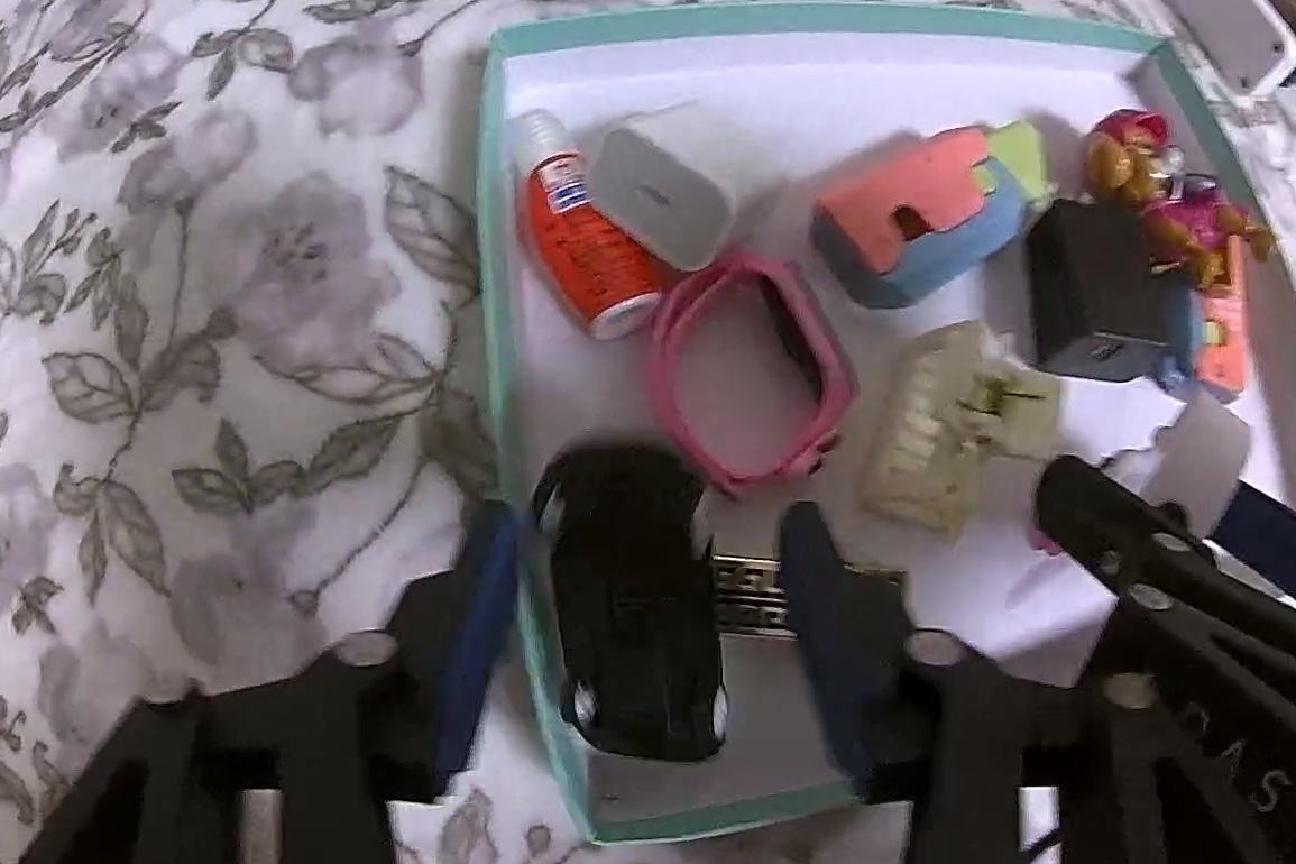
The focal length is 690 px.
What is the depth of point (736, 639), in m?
0.166
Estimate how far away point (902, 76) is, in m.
0.233
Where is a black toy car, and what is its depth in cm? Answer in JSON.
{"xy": [618, 512], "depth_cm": 13.4}
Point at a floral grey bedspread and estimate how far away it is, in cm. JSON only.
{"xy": [119, 369], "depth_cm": 18.8}
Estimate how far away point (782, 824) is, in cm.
14.9
